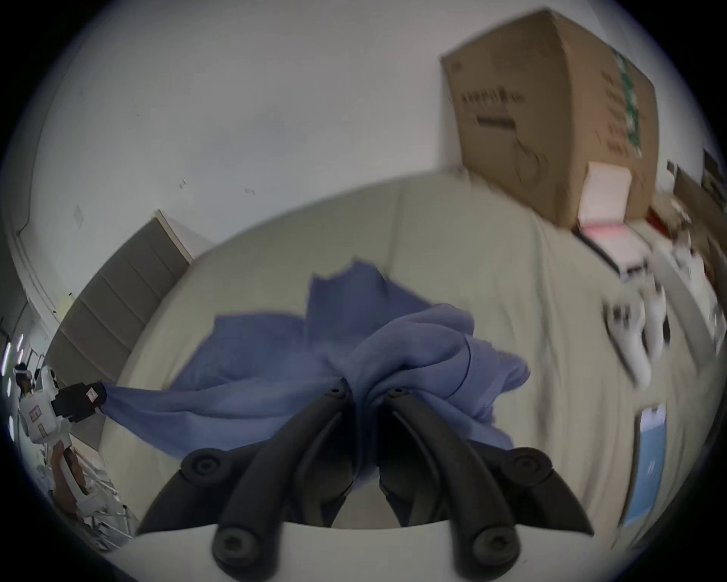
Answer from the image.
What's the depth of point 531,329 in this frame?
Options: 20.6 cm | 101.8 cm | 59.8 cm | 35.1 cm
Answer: 20.6 cm
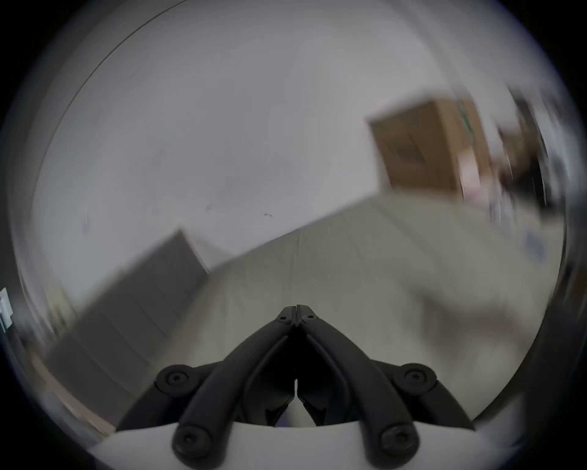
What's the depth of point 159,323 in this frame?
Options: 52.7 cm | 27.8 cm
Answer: 52.7 cm
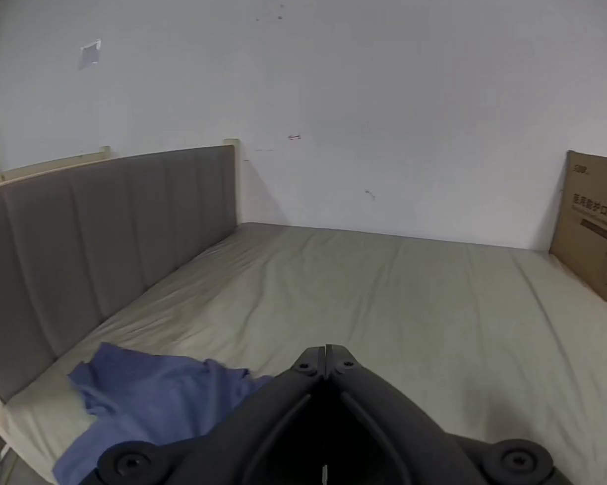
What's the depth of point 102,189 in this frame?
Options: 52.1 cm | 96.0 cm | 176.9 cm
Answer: 52.1 cm
